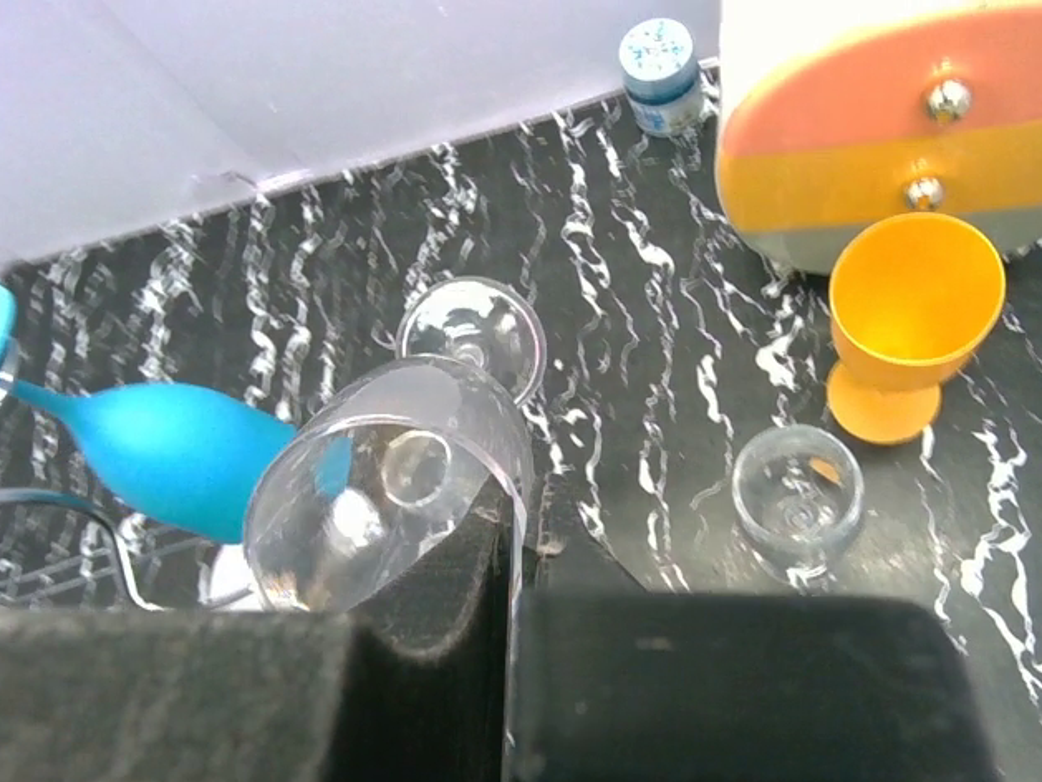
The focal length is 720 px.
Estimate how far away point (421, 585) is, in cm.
8.6
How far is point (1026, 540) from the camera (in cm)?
45.7
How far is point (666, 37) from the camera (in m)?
0.581
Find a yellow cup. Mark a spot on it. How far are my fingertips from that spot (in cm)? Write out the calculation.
Where the fingertips would meet: pixel (524, 490), depth ≈ 14.9 cm
Yellow cup: pixel (920, 272), depth ≈ 38.6 cm
Forward = object depth - fingertip depth = 38.6 - 14.9 = 23.7 cm
Right of the fingertips ≈ 20.1 cm
Down from the fingertips ≈ -8.9 cm
Straight-line distance = √(forward² + right² + down²) = √(23.7² + 20.1² + (-8.9)²) = 32.3 cm
